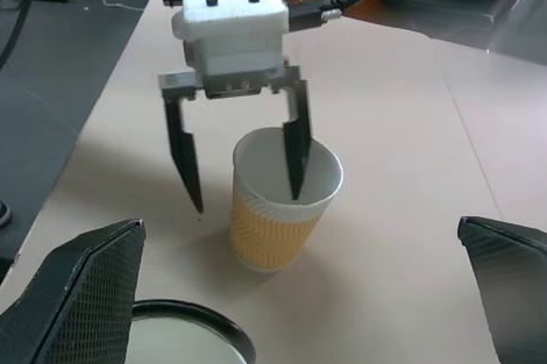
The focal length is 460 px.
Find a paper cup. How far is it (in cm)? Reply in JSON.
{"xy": [271, 225], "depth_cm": 28.7}
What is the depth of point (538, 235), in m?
0.081
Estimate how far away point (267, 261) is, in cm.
32.4
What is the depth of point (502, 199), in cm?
45.1
